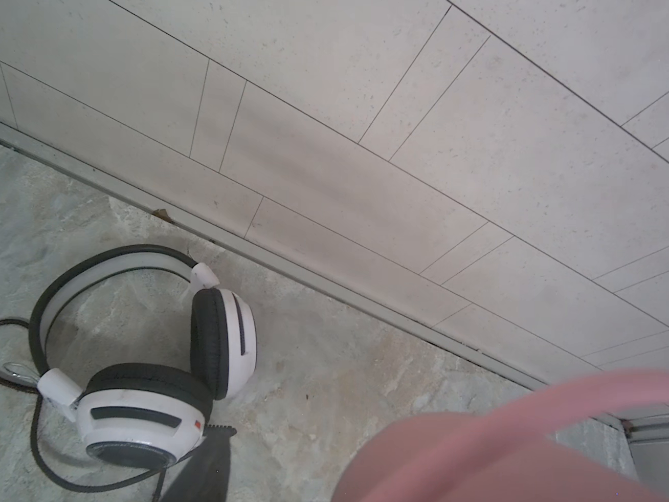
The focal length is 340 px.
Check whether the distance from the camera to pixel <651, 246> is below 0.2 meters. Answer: No
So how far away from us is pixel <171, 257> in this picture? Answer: Approximately 0.365 meters
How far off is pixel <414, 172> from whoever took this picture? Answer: Approximately 0.372 meters
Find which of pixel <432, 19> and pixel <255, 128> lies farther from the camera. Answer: Pixel <255, 128>
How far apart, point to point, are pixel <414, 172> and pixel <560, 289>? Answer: Approximately 0.261 meters
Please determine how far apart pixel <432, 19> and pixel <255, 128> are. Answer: Approximately 0.187 meters
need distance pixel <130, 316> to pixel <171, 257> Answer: Approximately 0.071 meters
